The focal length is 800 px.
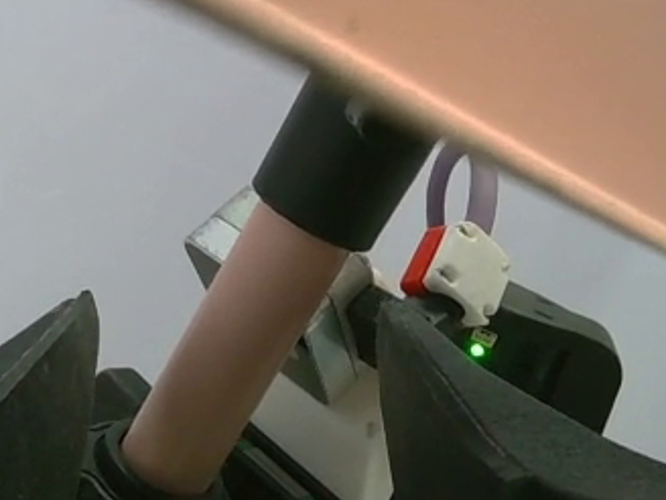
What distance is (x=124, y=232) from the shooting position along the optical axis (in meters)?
0.487

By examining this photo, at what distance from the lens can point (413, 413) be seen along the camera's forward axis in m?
0.113

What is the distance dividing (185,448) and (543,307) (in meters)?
0.130

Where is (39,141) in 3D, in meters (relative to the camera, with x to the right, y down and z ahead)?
(-0.179, -0.066, 0.472)

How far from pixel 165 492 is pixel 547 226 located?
399mm

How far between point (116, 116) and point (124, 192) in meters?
0.046

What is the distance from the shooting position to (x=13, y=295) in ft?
1.625

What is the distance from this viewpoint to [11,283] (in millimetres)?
493

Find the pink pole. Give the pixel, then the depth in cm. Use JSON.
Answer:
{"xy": [226, 383], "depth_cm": 15.1}

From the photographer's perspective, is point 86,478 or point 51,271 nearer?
point 86,478

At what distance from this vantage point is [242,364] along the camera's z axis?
152mm

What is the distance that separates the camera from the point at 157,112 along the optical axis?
47.0cm

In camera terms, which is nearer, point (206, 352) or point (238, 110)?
point (206, 352)

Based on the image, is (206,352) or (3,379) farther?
(206,352)

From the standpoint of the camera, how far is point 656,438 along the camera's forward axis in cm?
54.4

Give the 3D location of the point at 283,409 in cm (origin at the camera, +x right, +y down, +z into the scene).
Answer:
(-1.2, 3.9, 19.6)

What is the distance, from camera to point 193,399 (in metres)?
0.152

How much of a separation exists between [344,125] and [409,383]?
53mm
